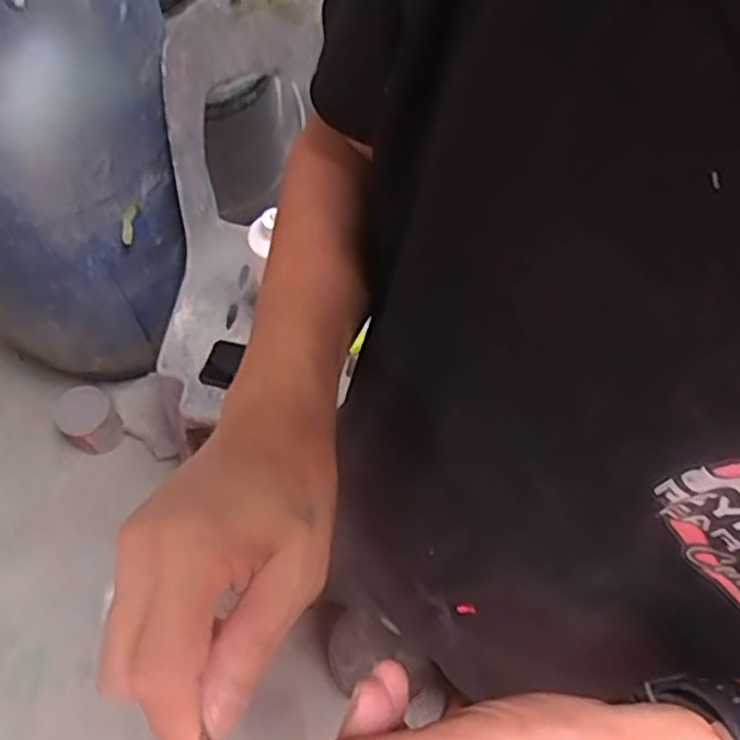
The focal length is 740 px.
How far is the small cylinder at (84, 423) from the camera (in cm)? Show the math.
Edges: (53, 420), (121, 420)
Actual size ~ 13.4 cm
Apparent size = 121 - 53 = 68 px
Depth = focal length * actual size / apparent size = 740 * 13.4 / 68 = 145.8 cm
